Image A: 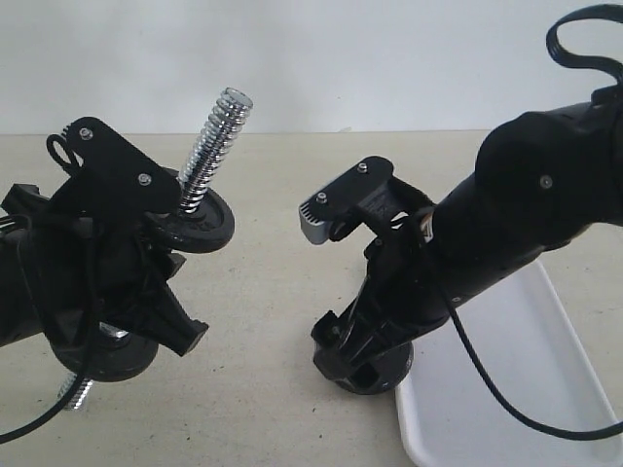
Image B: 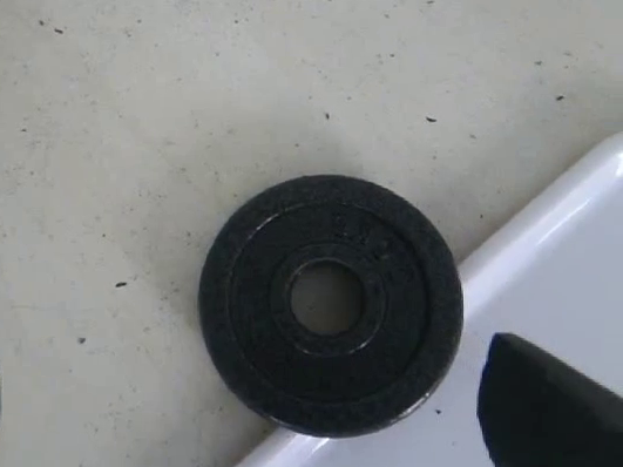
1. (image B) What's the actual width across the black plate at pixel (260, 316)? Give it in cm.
9.1
